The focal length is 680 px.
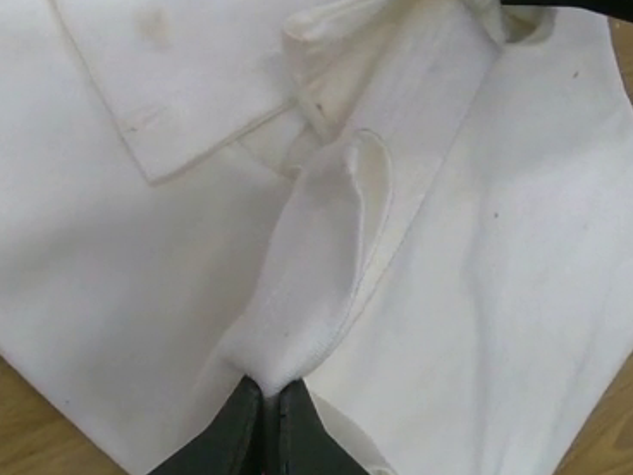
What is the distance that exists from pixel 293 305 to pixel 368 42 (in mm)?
107

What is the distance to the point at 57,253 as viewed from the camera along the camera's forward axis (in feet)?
0.665

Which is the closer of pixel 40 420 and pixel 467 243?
pixel 40 420

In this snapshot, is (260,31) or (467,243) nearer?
(260,31)

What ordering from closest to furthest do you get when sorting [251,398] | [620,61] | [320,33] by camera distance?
[251,398] → [320,33] → [620,61]

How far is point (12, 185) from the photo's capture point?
198 millimetres

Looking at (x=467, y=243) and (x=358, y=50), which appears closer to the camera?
(x=358, y=50)

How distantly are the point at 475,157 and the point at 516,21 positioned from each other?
0.206 ft

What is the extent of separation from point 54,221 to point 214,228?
0.163 ft

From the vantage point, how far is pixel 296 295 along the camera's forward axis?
141 millimetres

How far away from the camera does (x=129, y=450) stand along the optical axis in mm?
209

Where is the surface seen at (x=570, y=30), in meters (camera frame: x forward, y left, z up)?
(0.301, -0.109, 0.088)

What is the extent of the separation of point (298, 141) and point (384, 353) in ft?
0.274

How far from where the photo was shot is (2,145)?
198mm

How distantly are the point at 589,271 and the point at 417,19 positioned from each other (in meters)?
0.162

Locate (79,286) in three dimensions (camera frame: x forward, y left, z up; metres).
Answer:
(0.205, 0.073, -0.015)

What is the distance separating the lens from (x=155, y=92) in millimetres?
215

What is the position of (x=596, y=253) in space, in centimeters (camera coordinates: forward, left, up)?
(31.0, -12.8, -0.8)

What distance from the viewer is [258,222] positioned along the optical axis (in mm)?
227

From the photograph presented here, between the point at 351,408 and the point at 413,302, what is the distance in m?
0.048

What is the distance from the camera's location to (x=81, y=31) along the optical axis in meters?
0.209

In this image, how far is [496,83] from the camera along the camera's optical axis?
0.919 ft

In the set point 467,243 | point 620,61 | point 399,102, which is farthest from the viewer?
point 620,61
